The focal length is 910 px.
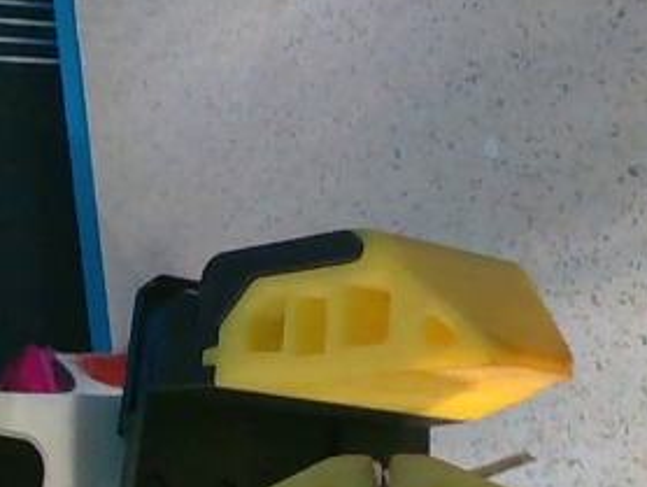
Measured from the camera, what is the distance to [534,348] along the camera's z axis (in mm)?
136

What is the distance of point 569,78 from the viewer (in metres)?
0.345

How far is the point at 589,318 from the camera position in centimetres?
34.6

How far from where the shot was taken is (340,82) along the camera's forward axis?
0.471 m

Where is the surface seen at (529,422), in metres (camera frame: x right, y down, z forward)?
(0.085, 0.073, 0.377)

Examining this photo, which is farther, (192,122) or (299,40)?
(192,122)

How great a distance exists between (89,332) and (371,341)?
2.334 feet

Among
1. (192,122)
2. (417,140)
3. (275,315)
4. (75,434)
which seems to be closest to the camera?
(275,315)

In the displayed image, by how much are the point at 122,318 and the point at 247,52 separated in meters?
0.280

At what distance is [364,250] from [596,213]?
0.213 m

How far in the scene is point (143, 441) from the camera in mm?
176

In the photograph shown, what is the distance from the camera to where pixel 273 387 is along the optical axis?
0.158 meters

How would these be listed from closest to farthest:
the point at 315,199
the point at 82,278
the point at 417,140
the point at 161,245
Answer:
the point at 417,140 → the point at 315,199 → the point at 161,245 → the point at 82,278

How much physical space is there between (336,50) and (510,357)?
1.174 feet

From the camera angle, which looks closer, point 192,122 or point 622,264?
point 622,264

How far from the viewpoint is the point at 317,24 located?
0.484 metres

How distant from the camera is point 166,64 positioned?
0.641 m

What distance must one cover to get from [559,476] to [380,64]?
0.207 meters

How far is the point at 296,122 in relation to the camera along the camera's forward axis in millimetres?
507

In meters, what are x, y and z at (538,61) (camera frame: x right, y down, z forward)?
(0.086, -0.073, 0.357)

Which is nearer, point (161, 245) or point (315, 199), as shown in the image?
point (315, 199)

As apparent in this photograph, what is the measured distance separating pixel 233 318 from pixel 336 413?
42 mm

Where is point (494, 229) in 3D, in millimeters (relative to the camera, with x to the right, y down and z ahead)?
(73, -6, 386)
